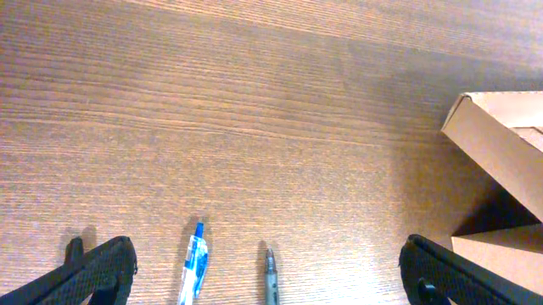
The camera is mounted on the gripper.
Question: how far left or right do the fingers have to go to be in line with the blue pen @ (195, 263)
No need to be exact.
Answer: 56 mm to the left

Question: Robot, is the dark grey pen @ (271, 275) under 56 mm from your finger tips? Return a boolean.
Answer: false

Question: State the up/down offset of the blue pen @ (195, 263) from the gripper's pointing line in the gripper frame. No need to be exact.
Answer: 90 mm down

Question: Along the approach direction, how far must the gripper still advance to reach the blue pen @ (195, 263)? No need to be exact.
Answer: 76 mm

